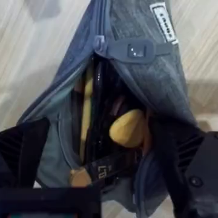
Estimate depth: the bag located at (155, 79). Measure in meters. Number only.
0.182
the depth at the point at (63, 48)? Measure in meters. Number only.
0.258
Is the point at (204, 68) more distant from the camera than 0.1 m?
yes
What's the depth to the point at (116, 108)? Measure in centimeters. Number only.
21.7
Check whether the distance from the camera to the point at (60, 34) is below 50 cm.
yes
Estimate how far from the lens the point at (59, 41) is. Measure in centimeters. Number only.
25.8
